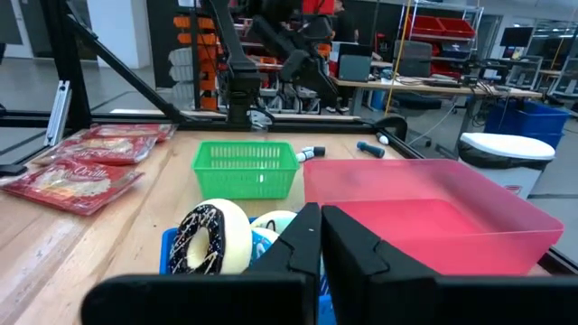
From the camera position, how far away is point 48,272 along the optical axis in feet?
0.94

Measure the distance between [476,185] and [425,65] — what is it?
8.889ft

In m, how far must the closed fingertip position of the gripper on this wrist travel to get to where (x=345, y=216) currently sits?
0.02

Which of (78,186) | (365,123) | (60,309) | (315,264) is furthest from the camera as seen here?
(365,123)

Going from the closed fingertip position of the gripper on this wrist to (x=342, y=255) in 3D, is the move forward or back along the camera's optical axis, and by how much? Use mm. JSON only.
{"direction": "back", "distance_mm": 37}

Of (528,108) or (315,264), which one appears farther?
(528,108)

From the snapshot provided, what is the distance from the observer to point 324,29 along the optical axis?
0.53 m

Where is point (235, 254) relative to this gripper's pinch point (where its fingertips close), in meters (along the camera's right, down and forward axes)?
(-0.050, 0.045, 0.097)

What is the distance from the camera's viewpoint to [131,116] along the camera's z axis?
73.9 cm

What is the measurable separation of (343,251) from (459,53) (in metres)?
3.84

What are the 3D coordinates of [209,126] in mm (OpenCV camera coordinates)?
(-203, -93, 725)

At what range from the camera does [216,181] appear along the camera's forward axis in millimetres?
415

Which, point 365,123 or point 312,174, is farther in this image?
point 365,123

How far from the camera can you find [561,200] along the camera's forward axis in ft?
7.53

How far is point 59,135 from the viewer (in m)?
0.60

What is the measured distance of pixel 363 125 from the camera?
79.4 cm

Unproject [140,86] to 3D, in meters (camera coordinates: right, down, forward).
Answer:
(-0.355, -0.184, 0.684)

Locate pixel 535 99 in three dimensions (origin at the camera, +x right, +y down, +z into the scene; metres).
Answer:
(2.545, -0.672, 3.009)

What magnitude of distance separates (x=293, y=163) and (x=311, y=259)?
39.5 cm

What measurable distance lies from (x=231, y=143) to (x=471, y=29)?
3.94 m

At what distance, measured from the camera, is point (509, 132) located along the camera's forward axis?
283.6 cm

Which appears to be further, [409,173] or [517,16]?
[517,16]

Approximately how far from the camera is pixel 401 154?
0.66 meters

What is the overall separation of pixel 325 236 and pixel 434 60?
358.0cm

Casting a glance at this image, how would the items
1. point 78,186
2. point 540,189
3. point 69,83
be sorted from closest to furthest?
point 78,186 → point 69,83 → point 540,189

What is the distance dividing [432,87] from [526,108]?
1.27 metres

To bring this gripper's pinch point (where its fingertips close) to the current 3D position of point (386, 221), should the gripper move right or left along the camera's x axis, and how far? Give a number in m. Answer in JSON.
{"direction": "right", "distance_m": 0.125}
